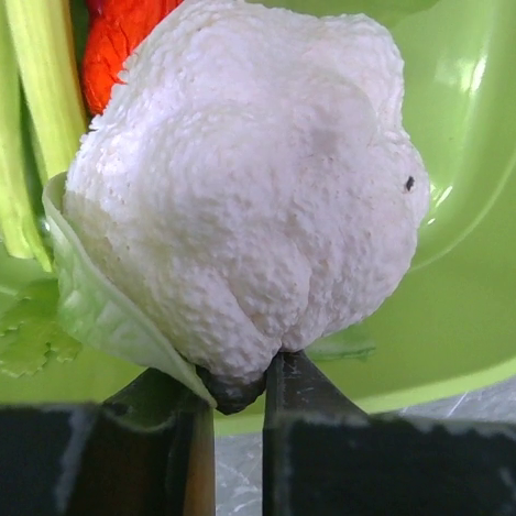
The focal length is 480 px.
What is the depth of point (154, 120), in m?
0.09
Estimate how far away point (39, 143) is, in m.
0.16
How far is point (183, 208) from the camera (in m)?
0.09
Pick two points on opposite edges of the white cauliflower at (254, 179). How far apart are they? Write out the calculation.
Actual span ≈ 7.8 cm
Edge pixels: (130, 297), (395, 46)
Apparent span = √((395 − 130)² + (297 − 46)²) = 365 px
